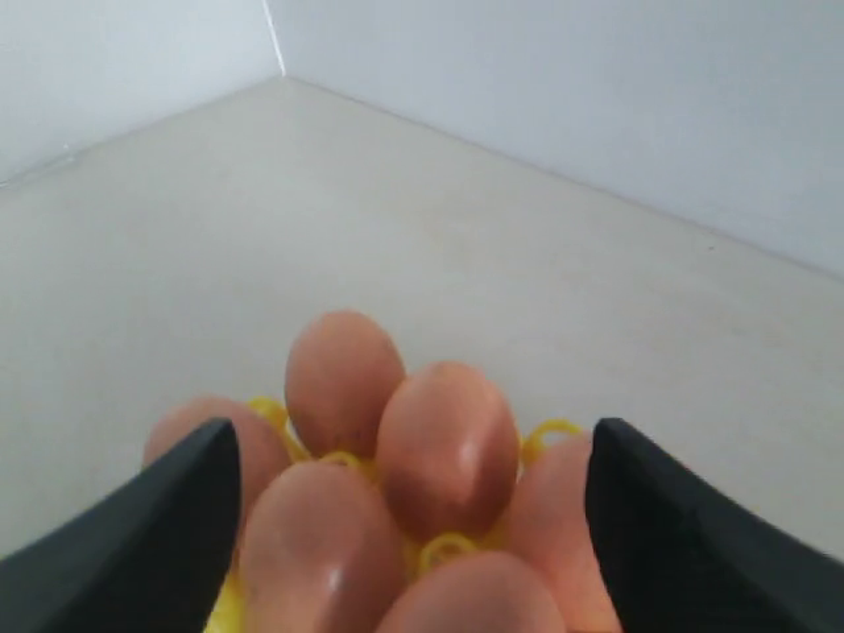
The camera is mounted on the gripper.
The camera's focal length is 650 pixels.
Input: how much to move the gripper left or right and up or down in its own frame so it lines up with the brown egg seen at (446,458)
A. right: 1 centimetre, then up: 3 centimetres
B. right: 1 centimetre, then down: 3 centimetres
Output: B.
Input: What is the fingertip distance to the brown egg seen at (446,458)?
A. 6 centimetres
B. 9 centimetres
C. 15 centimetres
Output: A.
